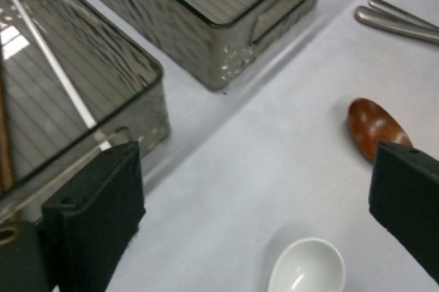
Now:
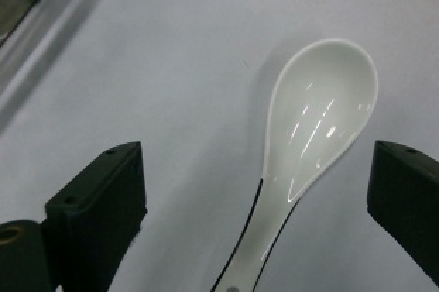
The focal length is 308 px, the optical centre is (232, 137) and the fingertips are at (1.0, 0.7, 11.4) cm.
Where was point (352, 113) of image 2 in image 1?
out of view
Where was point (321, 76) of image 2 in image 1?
[307, 263]
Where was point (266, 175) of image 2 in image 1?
out of view
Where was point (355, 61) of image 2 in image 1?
[329, 257]
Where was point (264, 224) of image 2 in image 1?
out of view
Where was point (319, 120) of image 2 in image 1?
out of view
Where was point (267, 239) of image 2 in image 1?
out of view
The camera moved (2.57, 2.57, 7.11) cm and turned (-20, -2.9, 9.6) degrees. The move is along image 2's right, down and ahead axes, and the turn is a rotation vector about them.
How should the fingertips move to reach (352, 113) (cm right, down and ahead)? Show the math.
In image 1: out of view, so can't triangulate
Estimated depth ~ 13.2 cm
Right of the camera = (x - centre x) * depth / focal length = (352 - 232) * 13.2 / 308 = 5.1 cm
Down from the camera = (y - centre y) * depth / focal length = (113 - 137) * 13.2 / 308 = -1.0 cm
Offset = (right, down, depth) - fingertips = (5.1, -1.0, 13.2) - (1.0, 0.7, 11.4) = (4.1, -1.7, 1.8) cm
Between the fingers? no
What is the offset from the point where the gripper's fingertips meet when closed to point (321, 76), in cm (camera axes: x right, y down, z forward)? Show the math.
In image 1: (307, 263)
Lens distortion: small
Corrected for the turn = (307, 263) rotated by (20, 2.9, -9.6) degrees = (328, 136)
Disparity in y = 136 - 76 = 60 px
Pixels from centre = 136 - 137 = -1 px
Depth = (focal length * move down - pixels from centre * move ahead) / disparity = (308 * 2.57 - (-1) * 7.11) / 60 = (791.56 - (-7.11)) / 60 = 798.67 / 60 = 13.3 cm
Right of the camera = (x - centre x) * depth / focal length = (321 - 232) * 13.3 / 308 = 3.8 cm
Down from the camera = (y - centre y) * depth / focal length = (76 - 137) * 13.3 / 308 = -2.6 cm
Offset = (right, down, depth) - fingertips = (3.8, -2.6, 13.3) - (1.0, 0.7, 11.4) = (2.8, -3.3, 1.9) cm
Between the fingers? no
